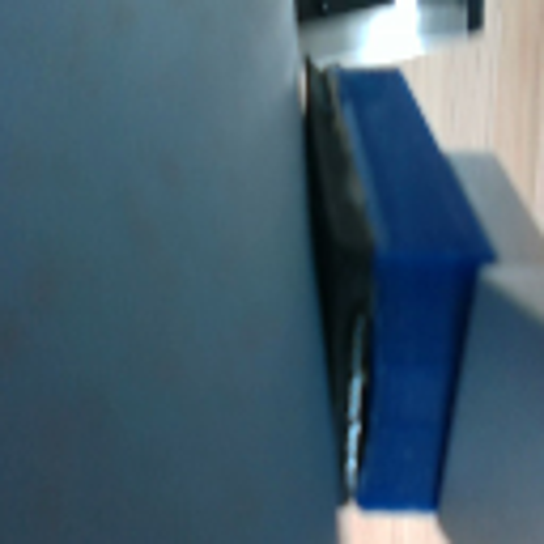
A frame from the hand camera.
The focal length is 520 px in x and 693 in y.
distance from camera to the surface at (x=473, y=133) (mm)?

491

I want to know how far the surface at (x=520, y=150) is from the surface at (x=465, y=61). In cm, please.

8.8

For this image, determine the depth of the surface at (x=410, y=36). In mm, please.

316

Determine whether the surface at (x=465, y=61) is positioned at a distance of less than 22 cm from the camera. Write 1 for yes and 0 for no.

0

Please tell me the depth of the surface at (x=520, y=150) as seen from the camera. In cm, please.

50.1

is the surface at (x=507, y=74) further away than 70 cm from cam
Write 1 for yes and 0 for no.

0

